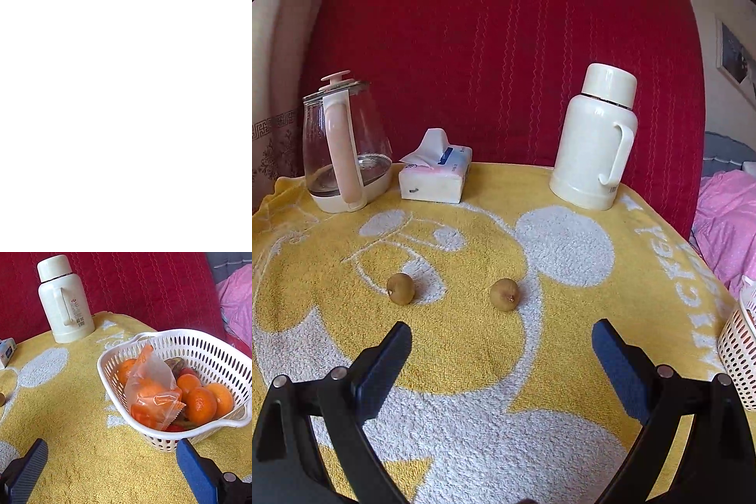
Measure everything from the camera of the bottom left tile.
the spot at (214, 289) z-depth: 37 inches
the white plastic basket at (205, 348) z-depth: 9 inches
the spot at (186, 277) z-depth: 34 inches
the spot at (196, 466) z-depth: 3 inches
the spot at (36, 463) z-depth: 3 inches
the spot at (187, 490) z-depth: 5 inches
